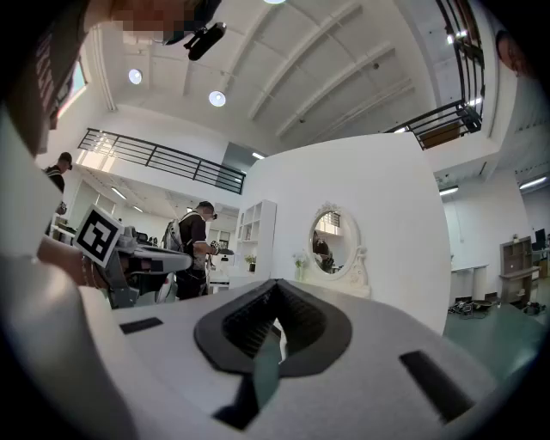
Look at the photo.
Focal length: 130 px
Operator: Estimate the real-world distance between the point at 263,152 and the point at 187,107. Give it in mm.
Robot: 3556 millimetres
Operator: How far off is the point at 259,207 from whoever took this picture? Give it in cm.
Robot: 209.3 centimetres
